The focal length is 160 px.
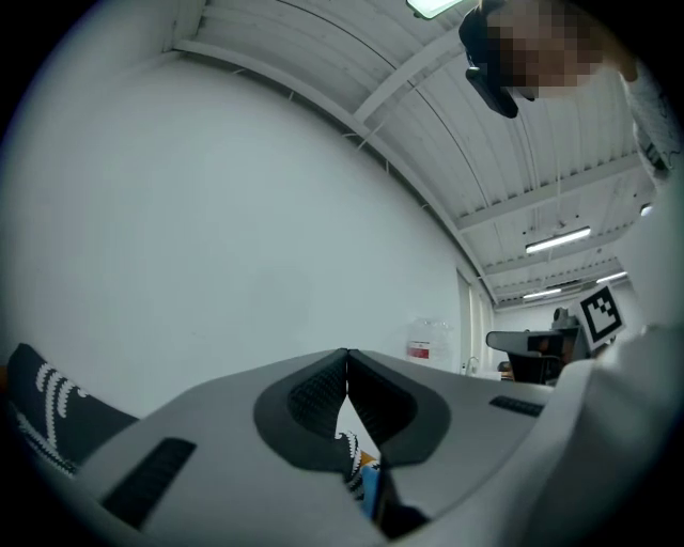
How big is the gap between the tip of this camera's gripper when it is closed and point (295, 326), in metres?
0.572

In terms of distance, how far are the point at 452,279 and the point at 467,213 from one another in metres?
0.968

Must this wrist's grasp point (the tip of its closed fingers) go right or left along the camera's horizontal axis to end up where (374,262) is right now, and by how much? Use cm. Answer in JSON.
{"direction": "right", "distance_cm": 16.5}

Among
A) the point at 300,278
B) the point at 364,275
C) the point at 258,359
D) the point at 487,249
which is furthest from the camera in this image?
the point at 487,249

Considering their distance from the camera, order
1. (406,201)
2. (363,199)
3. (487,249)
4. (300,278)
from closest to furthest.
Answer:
(300,278)
(363,199)
(406,201)
(487,249)

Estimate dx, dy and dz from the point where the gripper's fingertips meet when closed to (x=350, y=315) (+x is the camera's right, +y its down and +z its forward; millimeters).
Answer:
(7, 160, 681)

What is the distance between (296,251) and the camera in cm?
69.8

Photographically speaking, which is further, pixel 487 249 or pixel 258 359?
pixel 487 249

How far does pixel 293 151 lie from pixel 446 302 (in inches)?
76.56

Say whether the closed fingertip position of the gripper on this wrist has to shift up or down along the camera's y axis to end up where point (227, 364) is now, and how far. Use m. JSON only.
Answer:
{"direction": "down", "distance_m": 0.258}

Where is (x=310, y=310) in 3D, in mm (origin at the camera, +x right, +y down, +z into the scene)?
(-156, 160, 672)

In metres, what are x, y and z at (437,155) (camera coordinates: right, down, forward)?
(0.923, -1.202, 1.299)

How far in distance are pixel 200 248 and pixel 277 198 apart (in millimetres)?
406

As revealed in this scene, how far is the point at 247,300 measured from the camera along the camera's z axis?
0.529 m

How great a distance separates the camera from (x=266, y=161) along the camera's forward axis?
689mm

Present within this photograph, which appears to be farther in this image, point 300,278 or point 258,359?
point 300,278

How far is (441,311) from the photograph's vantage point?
148.7 centimetres

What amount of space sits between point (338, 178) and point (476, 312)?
152.15 inches

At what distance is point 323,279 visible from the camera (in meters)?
0.749

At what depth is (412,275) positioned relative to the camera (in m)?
1.251

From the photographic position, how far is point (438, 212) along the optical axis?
5.786ft

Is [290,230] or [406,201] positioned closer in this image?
[290,230]

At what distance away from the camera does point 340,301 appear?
30.57 inches

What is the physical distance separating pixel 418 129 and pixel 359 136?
0.553 metres

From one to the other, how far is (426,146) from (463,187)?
707 mm

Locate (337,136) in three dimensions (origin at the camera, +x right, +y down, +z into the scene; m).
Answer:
(-0.083, -1.167, 1.127)

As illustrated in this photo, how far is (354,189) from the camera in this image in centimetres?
106.4
